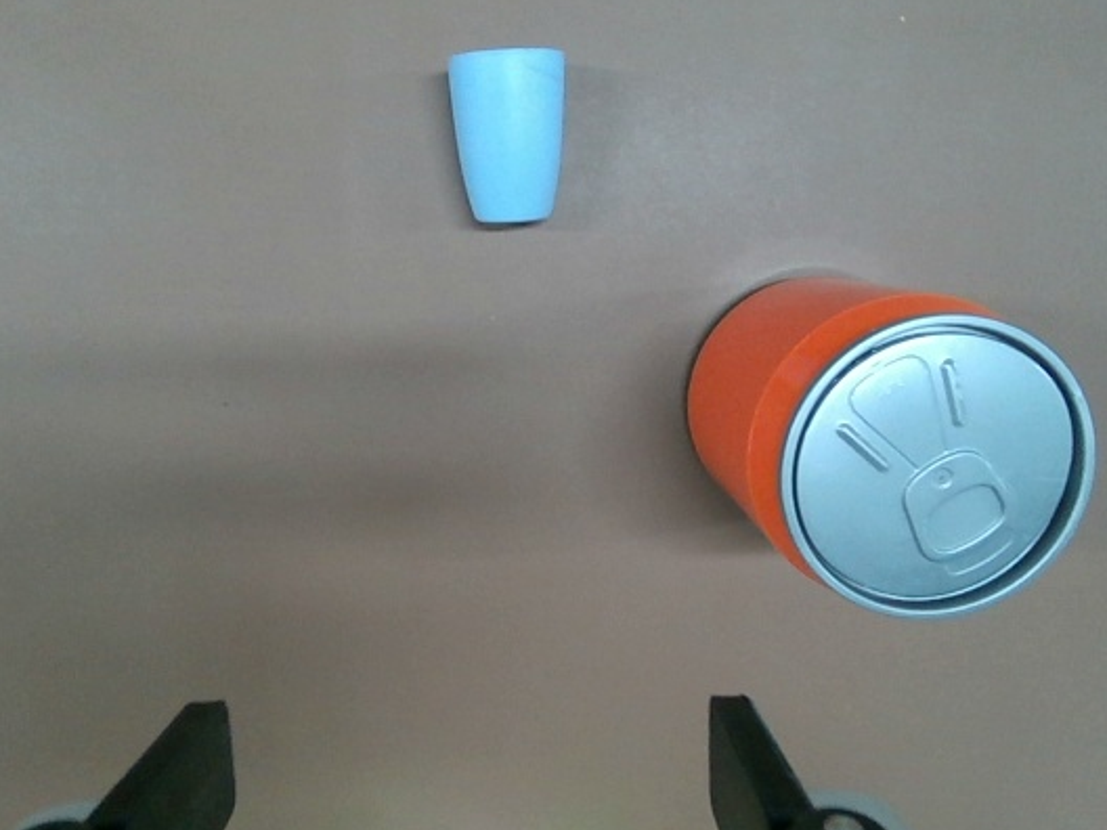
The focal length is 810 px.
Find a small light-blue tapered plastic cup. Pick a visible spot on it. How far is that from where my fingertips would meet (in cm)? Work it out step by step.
Where the fingertips would meet: pixel (471, 709), depth ≈ 16.4 cm
Small light-blue tapered plastic cup: pixel (508, 91), depth ≈ 50.6 cm
Ahead = object depth − fingertip depth = 50.6 − 16.4 = 34.2 cm
Right of the fingertips ≈ 0.0 cm
Down from the fingertips ≈ -26.2 cm
Straight-line distance = √(ahead² + right² + down²) = √(34.2² + 0.0² + (-26.2)²) = 43.1 cm
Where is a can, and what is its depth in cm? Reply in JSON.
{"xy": [894, 432], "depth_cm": 41.6}
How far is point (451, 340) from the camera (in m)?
0.611
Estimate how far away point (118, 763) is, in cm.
68.5
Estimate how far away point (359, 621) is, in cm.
65.8
